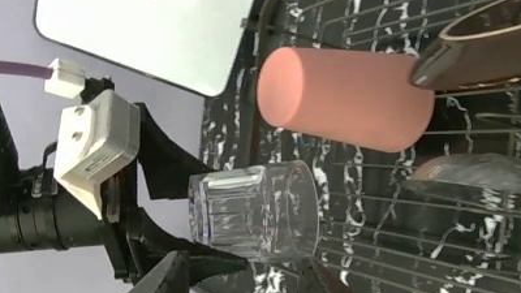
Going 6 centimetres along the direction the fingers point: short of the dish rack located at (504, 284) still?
yes

